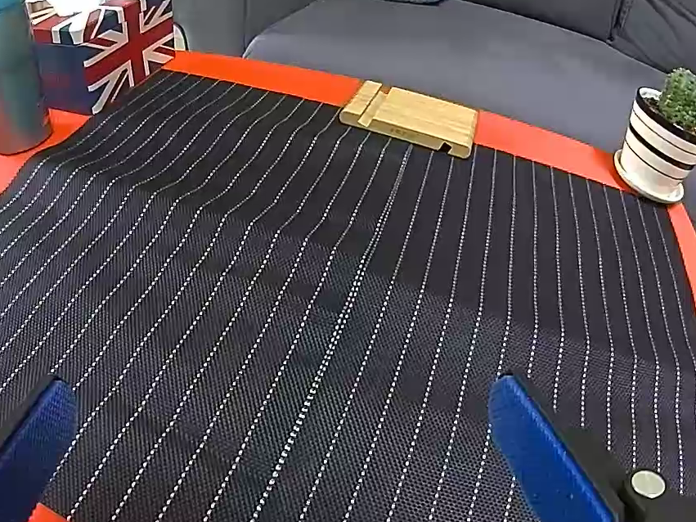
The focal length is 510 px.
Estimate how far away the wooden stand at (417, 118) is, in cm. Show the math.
Actual size ~ 12.5 cm
Edge pixels: (350, 99), (474, 135)
Size in the image = sqrt((474 - 350)**2 + (135 - 99)**2) = 129 px
Depth = focal length * actual size / size in the image = 510 * 12.5 / 129 = 49.4 cm
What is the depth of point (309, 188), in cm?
40.0
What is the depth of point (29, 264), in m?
0.328
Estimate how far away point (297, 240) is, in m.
0.343
